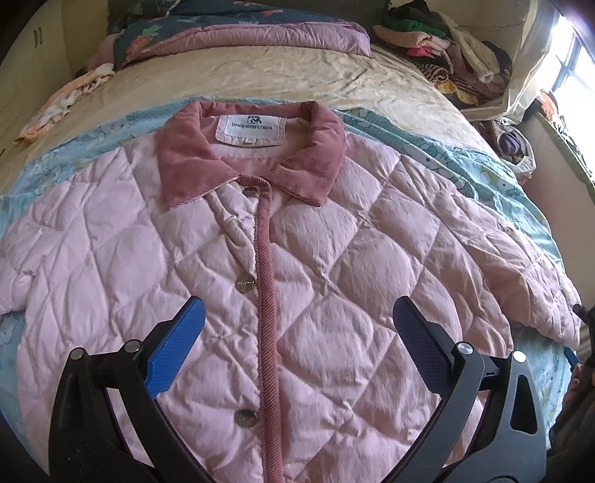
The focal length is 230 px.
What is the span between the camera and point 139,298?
0.145 meters

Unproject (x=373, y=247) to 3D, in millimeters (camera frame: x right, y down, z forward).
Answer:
(67, 9, 195)

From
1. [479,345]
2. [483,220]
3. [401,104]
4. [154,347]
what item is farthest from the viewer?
[401,104]

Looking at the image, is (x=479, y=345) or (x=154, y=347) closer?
(x=154, y=347)

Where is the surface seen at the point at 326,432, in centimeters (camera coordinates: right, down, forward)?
(1.9, 12.8, 10.7)

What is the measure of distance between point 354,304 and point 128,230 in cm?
21.1

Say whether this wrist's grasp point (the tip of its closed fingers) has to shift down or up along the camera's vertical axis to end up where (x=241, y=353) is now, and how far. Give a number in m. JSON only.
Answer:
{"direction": "down", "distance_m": 0.044}

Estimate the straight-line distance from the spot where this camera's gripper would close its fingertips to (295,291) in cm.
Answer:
3.9

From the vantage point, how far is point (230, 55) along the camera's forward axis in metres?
0.578

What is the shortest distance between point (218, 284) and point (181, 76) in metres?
0.615

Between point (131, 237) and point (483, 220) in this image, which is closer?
point (131, 237)

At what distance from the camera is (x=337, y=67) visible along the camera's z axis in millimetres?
569

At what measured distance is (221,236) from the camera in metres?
0.185

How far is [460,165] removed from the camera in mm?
319

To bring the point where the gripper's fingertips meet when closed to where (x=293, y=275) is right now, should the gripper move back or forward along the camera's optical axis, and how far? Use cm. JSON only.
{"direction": "forward", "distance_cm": 4.5}

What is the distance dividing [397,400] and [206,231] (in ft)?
0.662

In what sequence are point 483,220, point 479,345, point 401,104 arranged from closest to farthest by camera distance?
1. point 479,345
2. point 483,220
3. point 401,104

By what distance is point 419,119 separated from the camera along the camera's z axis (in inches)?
17.21

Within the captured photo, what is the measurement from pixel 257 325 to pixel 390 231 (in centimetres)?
14.5

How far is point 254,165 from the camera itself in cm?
23.9

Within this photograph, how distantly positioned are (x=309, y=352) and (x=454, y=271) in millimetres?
155

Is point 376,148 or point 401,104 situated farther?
point 401,104

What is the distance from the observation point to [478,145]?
440 mm

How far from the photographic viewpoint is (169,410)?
101 mm

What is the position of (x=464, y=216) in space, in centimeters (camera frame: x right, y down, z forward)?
(20.3, -2.5, 22.4)

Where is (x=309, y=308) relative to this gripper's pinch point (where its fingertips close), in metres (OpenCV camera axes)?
(0.009, 0.018, 0.033)

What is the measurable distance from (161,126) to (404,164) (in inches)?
14.17
